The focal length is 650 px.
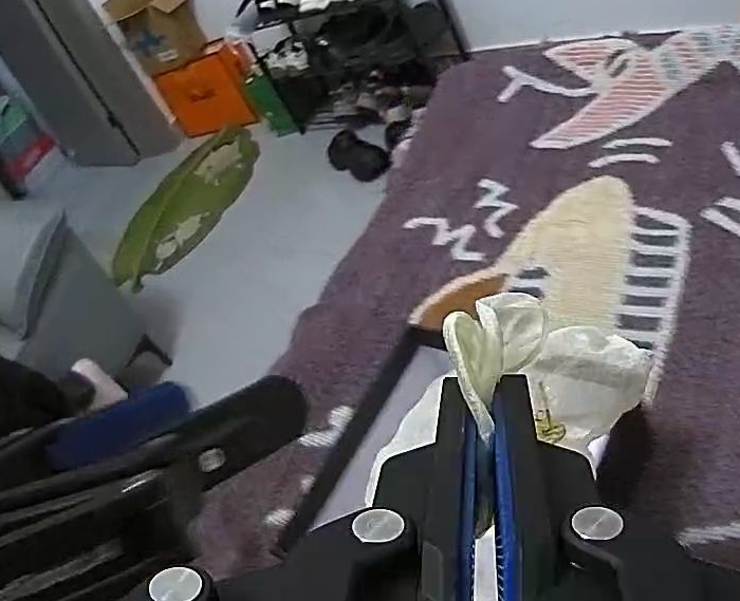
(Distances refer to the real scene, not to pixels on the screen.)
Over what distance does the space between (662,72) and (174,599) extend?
0.432m

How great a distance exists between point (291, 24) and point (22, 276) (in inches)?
44.68

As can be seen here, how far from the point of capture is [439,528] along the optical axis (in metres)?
0.087

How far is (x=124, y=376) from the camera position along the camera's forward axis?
159.1 centimetres

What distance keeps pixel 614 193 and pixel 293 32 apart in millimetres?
1822

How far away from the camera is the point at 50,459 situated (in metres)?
0.196

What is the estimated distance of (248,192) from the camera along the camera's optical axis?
2.125 metres

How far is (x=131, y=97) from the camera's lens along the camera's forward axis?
2580 millimetres

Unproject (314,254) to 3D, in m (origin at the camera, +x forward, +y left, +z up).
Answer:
(1.743, 0.149, 0.122)

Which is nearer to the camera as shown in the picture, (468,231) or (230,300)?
(468,231)

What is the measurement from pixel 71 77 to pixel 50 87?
0.227 meters

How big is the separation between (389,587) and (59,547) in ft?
0.236

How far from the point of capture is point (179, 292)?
192.3 cm

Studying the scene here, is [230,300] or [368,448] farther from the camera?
[230,300]

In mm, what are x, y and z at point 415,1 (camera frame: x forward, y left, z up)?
(1751, -115, 865)

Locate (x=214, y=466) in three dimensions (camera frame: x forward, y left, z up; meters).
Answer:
(0.153, 0.039, -0.041)

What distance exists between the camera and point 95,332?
148.7 cm

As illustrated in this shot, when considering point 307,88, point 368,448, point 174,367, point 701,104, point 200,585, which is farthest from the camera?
point 307,88

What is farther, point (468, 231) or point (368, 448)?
point (468, 231)

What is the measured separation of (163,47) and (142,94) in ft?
0.970

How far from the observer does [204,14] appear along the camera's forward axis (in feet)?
7.446

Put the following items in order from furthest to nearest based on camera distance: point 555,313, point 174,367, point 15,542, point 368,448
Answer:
1. point 174,367
2. point 555,313
3. point 368,448
4. point 15,542

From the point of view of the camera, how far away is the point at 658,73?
1.286 feet
